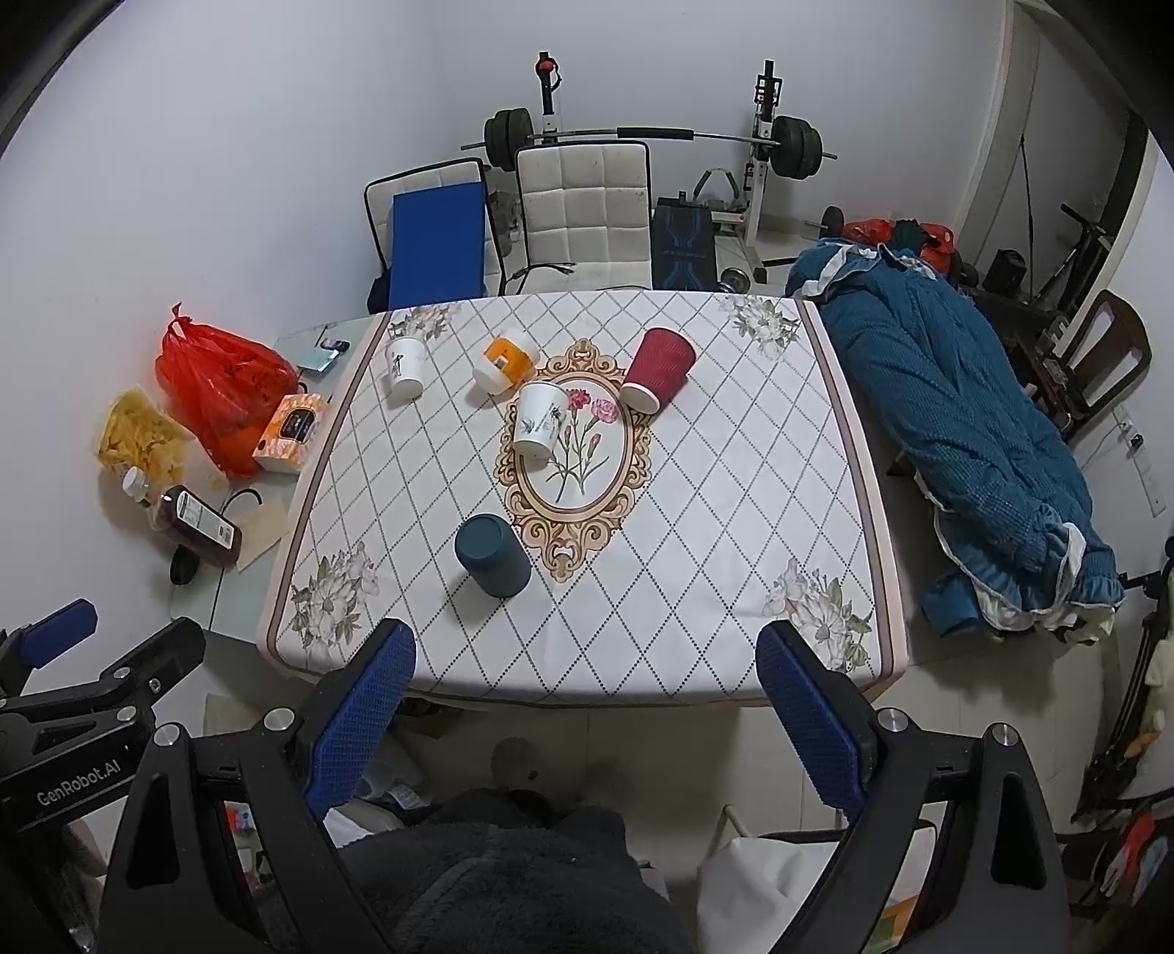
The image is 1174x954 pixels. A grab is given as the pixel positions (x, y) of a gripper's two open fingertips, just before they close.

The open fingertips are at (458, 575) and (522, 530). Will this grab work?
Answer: Yes

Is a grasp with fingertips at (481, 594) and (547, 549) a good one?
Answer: No

